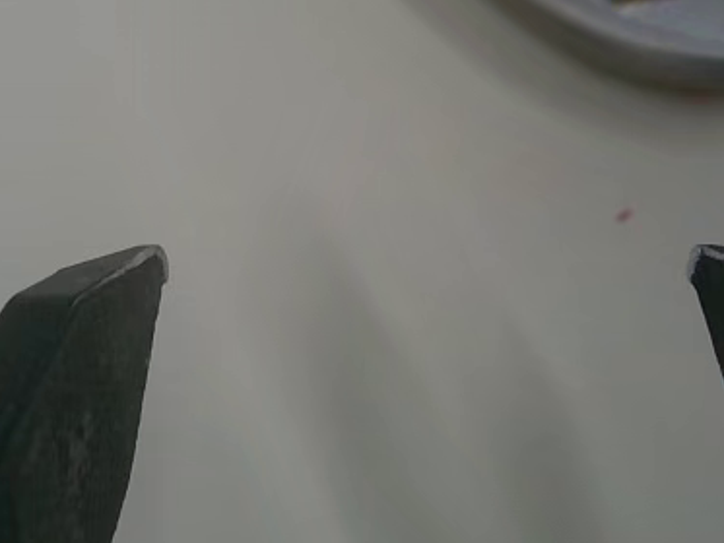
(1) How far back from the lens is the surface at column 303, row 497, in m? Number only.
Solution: 0.152
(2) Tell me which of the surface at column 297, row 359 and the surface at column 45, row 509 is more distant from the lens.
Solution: surface at column 297, row 359
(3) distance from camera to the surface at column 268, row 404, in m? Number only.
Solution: 0.156
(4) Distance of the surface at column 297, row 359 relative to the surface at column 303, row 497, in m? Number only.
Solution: 0.026
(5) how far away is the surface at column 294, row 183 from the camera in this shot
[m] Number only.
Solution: 0.165
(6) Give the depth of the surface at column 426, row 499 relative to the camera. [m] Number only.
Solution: 0.149
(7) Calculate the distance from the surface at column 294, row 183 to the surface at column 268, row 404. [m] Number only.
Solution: 0.046
